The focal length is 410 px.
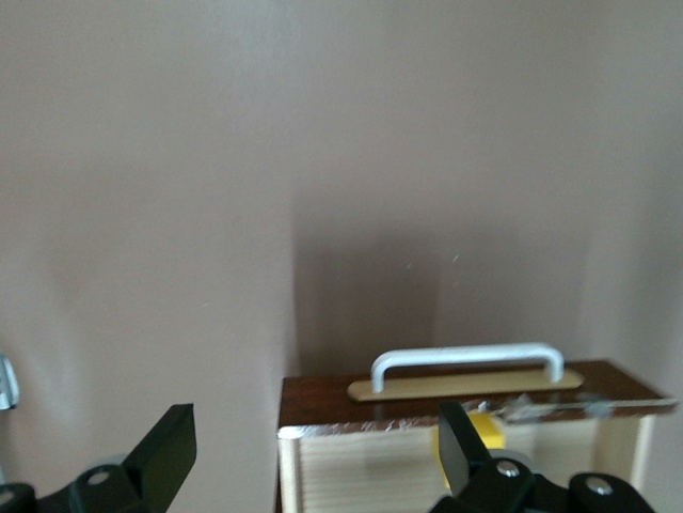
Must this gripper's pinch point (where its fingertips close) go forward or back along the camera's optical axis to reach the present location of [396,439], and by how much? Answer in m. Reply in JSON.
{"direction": "forward", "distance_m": 0.225}

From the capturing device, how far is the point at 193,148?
1.391 ft

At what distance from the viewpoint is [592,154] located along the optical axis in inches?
18.29

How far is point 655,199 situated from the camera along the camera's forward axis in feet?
1.60

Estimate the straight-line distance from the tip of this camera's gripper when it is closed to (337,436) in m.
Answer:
0.24

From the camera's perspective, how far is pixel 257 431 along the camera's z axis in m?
0.52

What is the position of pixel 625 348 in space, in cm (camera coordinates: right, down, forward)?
(37.1, 11.9, 53.9)

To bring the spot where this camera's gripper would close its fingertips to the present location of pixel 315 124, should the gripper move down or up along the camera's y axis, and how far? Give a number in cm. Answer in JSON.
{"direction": "up", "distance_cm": 19.9}

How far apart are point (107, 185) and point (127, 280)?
4.11 inches

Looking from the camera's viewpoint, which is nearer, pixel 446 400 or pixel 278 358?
pixel 446 400

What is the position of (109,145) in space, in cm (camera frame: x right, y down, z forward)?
(-23.8, -11.4, 41.6)

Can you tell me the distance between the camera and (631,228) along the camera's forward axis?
494 millimetres

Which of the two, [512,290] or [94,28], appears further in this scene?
[512,290]

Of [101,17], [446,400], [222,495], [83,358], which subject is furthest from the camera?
[222,495]

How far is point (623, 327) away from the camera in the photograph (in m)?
0.53

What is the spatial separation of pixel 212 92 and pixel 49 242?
235 mm

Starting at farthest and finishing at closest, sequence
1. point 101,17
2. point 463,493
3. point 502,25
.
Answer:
point 502,25 → point 101,17 → point 463,493

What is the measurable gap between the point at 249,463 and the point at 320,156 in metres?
0.39

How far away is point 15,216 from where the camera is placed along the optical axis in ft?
1.39

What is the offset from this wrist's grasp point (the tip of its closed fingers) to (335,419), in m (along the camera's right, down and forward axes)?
(0.004, 0.062, 0.149)

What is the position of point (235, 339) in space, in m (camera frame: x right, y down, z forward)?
(-0.127, 0.095, 0.483)

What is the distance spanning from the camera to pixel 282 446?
32.9cm

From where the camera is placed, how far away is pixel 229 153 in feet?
1.41

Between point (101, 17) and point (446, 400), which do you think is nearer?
point (446, 400)

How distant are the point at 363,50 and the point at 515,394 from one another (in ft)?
1.16

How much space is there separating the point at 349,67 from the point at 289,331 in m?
0.30
